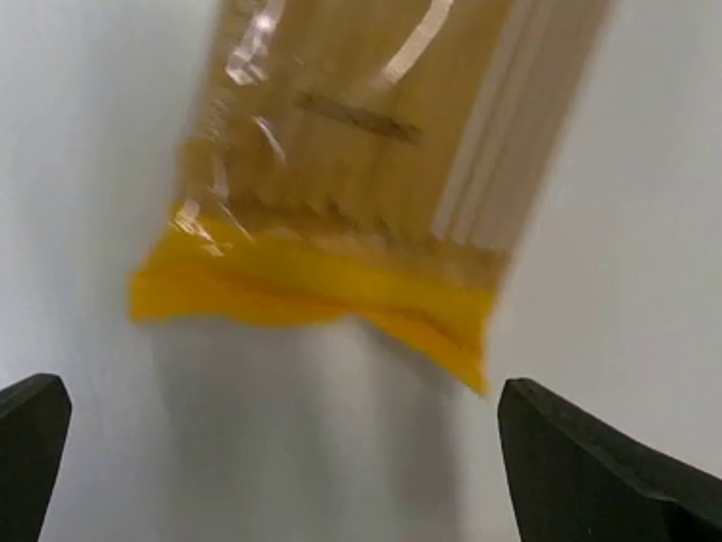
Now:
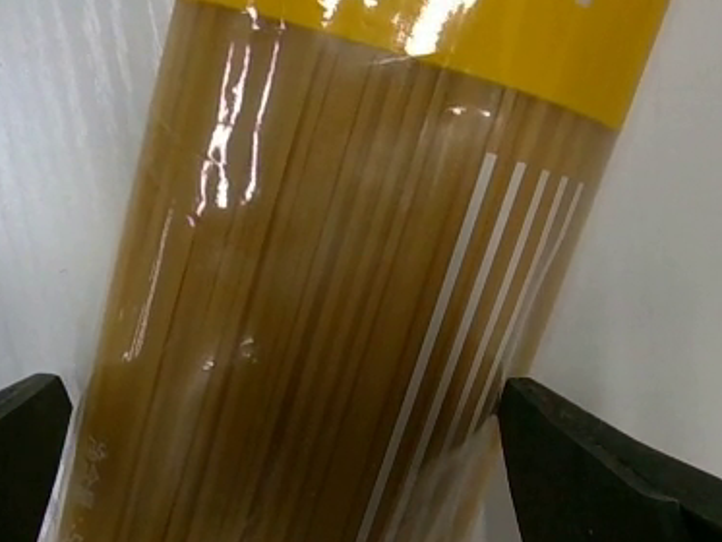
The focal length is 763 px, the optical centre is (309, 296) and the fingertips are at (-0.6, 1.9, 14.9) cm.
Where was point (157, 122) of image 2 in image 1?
out of view
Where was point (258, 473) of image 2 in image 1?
[409, 6]
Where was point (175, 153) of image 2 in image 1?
out of view
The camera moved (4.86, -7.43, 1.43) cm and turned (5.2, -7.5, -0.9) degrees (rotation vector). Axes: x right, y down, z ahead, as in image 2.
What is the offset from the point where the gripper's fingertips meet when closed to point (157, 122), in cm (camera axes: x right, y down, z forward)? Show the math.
Match in image 1: out of view, so can't triangulate
Depth by eye ≈ 13.5 cm
Right of the camera = (x − centre x) × depth ÷ focal length = (157 − 309) × 13.5 ÷ 763 = -2.7 cm
Down from the camera = (y − centre y) × depth ÷ focal length = (122 − 296) × 13.5 ÷ 763 = -3.1 cm
Offset = (right, down, depth) − fingertips = (-2.7, -3.1, 13.5) − (-0.6, 1.9, 14.9) = (-2.1, -5.0, -1.4) cm
Between the fingers? no
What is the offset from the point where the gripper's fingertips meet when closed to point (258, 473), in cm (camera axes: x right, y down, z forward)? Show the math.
Match in image 1: (409, 6)
Lens distortion: small
With the camera's turn undone = (409, 6) rotated by (-5.2, 7.5, 0.9) degrees = (512, 79)
Shift in y = 79 − 473 = -394 px
Pixels from centre = 79 − 296 = -217 px
Depth = (focal length × move down − pixels from centre × move ahead) ÷ shift = (763 × (-7.43) − (-217) × 1.43) ÷ (-394) = (-5669.09 − (-310.31)) ÷ (-394) = -5358.78 ÷ (-394) = 13.6 cm
Right of the camera = (x − centre x) × depth ÷ focal length = (258 − 309) × 13.6 ÷ 763 = -0.9 cm
Down from the camera = (y − centre y) × depth ÷ focal length = (473 − 296) × 13.6 ÷ 763 = 3.2 cm
Offset = (right, down, depth) − fingertips = (-0.9, 3.2, 13.6) − (-0.6, 1.9, 14.9) = (-0.3, 1.3, -1.3) cm
Between the fingers? yes
